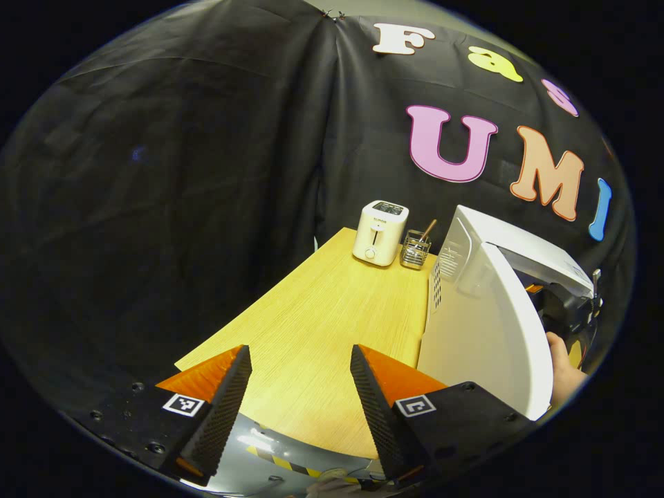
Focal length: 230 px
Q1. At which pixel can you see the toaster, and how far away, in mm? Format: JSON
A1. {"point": [380, 233], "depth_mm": 558}

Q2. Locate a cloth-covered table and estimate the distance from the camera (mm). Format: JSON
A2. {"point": null, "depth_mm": null}

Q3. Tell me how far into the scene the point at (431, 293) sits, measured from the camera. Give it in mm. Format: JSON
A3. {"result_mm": 463}

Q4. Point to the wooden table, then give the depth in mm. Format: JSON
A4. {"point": [317, 311], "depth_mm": 408}

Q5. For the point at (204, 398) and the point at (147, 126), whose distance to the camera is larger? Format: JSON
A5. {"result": "point at (147, 126)"}

